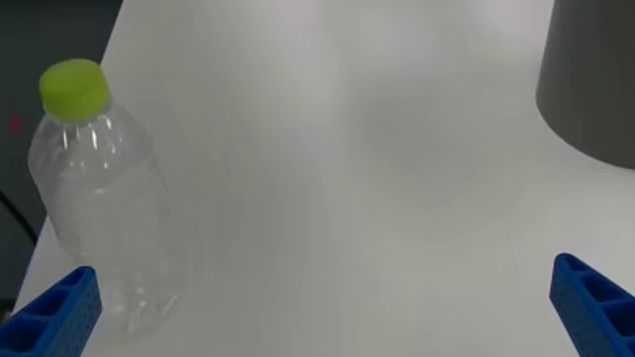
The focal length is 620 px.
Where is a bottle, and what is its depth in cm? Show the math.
Location: (102, 213)
Endpoints: (47, 217), (159, 173)
Span in the image = √((159 − 47)² + (217 − 173)²) = 120 px
Actual span ≈ 6.3 cm
Depth = focal length × actual span ÷ span in the image = 620 × 6.3 ÷ 120 = 32.5 cm
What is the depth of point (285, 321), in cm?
42.3
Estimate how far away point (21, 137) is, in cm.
154.5
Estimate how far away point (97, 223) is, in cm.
32.5
